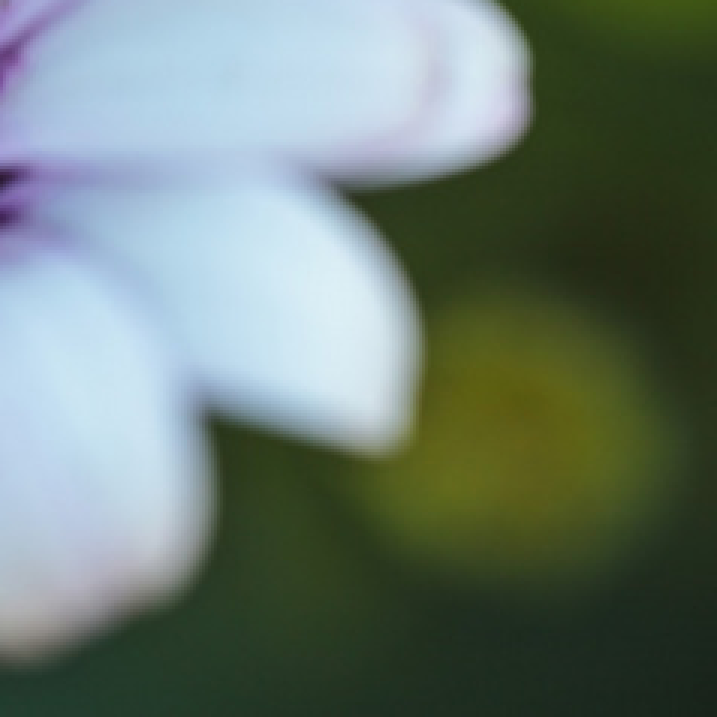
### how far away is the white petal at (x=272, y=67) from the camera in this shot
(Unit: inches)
4.4

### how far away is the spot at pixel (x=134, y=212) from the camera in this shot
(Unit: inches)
4.4

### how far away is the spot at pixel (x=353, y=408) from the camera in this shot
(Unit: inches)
4.2

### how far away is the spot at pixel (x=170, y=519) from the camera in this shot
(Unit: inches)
4.0

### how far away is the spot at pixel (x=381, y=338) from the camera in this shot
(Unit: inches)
4.2

